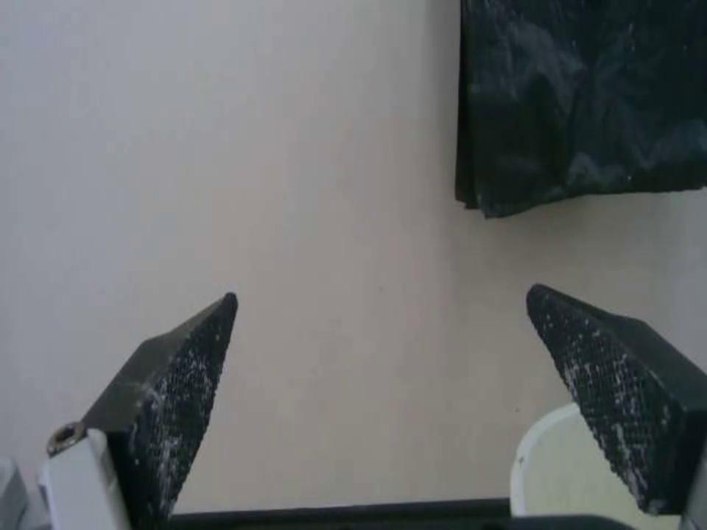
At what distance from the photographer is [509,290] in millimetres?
500

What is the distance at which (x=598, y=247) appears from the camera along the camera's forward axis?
0.479 m

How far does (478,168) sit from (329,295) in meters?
0.236

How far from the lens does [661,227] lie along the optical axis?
0.468 m

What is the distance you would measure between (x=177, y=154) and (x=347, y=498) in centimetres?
47.4

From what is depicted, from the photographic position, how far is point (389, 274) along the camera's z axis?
0.503 meters

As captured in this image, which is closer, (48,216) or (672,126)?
(672,126)

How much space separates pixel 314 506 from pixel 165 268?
0.374 m

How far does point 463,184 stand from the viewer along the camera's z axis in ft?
1.427

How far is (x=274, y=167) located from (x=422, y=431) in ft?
1.204

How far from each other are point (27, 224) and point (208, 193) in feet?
0.921

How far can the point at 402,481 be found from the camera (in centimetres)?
57.6

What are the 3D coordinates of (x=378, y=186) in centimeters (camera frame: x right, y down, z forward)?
(3.4, -8.2, 47.5)

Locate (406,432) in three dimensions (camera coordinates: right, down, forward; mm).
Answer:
(85, 189, 559)

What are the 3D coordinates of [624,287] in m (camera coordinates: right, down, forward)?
(0.374, 0.018, 0.489)

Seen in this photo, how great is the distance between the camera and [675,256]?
475 mm

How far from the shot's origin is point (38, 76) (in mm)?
469

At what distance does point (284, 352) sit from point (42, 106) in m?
0.412

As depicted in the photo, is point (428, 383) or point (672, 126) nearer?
point (672, 126)

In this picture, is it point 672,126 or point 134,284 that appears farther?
point 134,284

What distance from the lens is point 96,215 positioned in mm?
512
